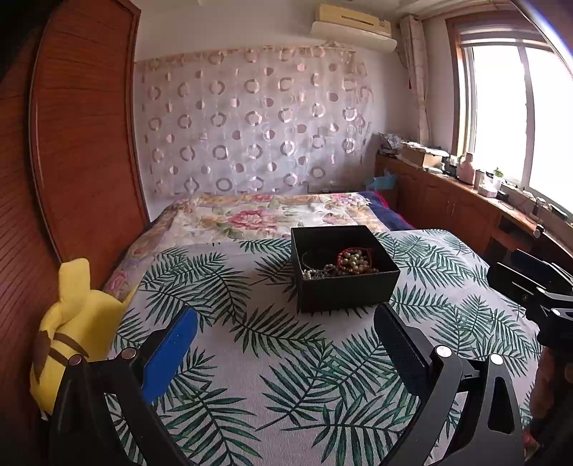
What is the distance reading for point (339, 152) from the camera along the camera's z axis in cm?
203.4

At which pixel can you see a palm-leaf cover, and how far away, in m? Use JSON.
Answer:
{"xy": [272, 362], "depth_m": 0.210}

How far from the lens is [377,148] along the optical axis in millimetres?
2075

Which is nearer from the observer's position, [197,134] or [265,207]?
[265,207]

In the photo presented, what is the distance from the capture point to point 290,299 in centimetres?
29.3

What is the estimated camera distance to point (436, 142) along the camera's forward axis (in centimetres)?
162.2

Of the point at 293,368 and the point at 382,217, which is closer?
the point at 293,368

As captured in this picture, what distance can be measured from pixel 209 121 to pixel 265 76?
2.209 ft

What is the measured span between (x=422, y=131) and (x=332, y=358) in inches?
89.94

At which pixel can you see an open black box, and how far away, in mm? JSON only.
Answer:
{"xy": [349, 292], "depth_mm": 257}

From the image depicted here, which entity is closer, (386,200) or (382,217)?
(382,217)

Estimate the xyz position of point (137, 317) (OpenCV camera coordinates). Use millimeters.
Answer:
(-211, 104, 248)

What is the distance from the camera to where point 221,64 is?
4.773 feet

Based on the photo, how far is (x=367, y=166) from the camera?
7.024 ft

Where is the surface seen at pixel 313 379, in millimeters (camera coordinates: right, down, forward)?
(28, 137, 191)

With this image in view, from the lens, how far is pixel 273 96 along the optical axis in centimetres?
170.1

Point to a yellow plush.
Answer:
(77, 319)

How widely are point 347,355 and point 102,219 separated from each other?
3.442ft

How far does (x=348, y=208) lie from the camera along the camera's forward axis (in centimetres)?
133.5

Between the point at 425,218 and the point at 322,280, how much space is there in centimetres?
168.9
